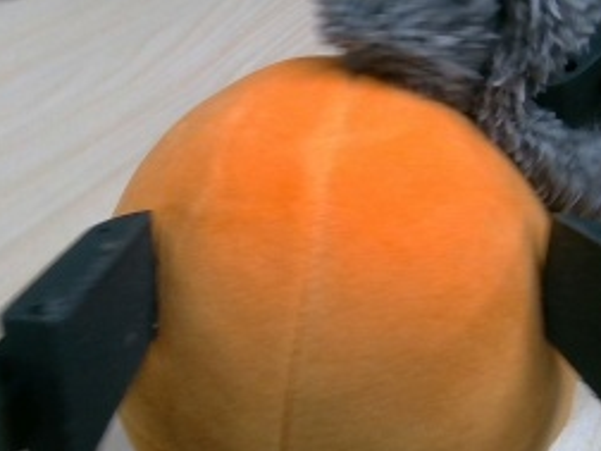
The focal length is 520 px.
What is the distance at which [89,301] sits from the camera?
0.219ft

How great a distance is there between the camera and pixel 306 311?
0.079m

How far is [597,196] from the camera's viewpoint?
0.113m

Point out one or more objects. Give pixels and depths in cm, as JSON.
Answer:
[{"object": "round orange plush ball", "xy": [335, 289], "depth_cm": 7.9}]

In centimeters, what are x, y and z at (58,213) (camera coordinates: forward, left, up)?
(23.5, 11.0, 0.6)

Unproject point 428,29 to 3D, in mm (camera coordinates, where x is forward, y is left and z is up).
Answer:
(106, -26, 41)

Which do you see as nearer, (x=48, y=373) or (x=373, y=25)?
(x=48, y=373)

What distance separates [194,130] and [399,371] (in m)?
0.055

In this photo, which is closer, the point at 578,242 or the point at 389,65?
the point at 578,242

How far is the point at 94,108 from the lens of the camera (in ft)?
0.949

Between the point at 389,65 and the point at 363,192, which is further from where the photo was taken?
the point at 389,65

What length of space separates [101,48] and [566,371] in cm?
33.1

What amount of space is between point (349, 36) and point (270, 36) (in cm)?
27.4

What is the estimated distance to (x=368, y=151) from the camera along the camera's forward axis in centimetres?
8.6

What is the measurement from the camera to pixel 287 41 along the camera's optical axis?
351mm

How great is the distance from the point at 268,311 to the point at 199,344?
1.3cm

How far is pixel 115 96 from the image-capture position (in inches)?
11.76

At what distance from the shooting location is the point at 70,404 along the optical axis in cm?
6.3
